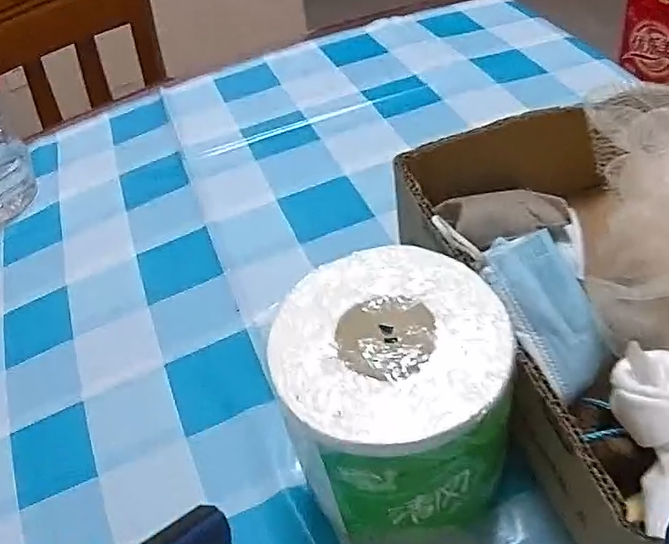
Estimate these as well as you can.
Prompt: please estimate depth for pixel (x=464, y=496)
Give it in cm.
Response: The camera is 26.7 centimeters from pixel (x=464, y=496).

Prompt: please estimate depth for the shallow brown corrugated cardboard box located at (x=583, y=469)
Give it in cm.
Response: The camera is 23.3 centimeters from the shallow brown corrugated cardboard box located at (x=583, y=469).

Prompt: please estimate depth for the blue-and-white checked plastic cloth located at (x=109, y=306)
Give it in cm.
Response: The camera is 43.4 centimeters from the blue-and-white checked plastic cloth located at (x=109, y=306).

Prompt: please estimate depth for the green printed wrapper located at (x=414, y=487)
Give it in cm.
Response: The camera is 24.5 centimeters from the green printed wrapper located at (x=414, y=487).

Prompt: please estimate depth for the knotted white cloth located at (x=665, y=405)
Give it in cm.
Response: The camera is 23.2 centimeters from the knotted white cloth located at (x=665, y=405).

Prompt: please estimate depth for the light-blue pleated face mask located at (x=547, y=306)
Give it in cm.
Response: The camera is 30.1 centimeters from the light-blue pleated face mask located at (x=547, y=306).

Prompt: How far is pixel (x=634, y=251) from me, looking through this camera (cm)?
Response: I'd say 27.5 centimeters.

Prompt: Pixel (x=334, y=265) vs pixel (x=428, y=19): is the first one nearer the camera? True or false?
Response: true

